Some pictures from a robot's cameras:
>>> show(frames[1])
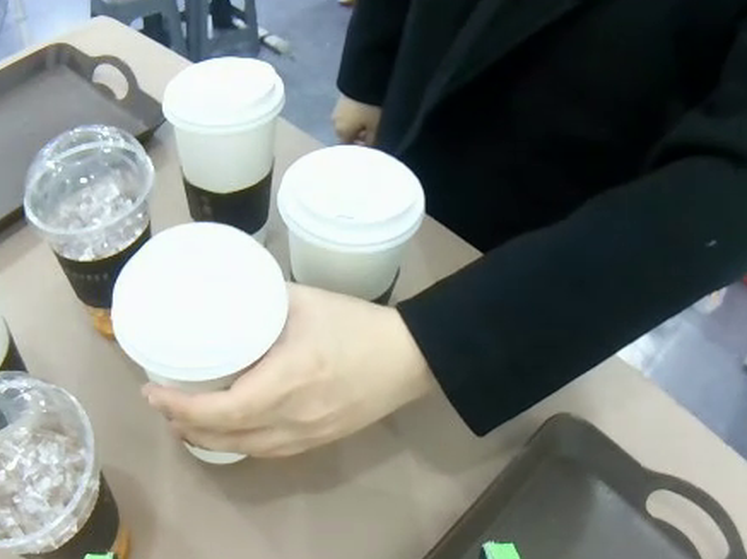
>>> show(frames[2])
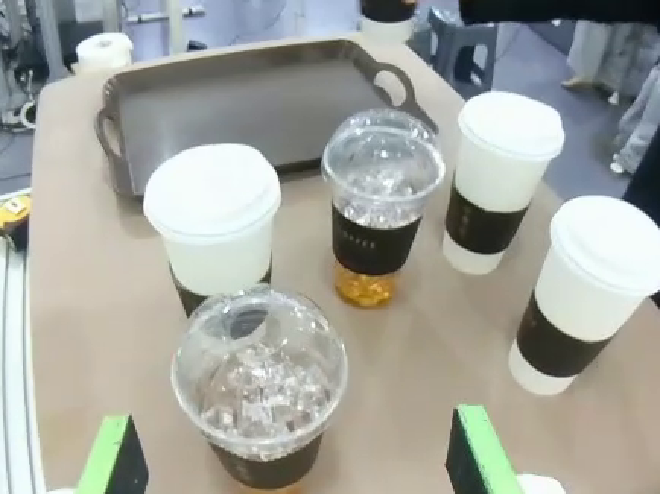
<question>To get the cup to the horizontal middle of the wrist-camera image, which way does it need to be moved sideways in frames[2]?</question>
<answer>left</answer>
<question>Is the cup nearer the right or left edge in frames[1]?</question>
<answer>left</answer>
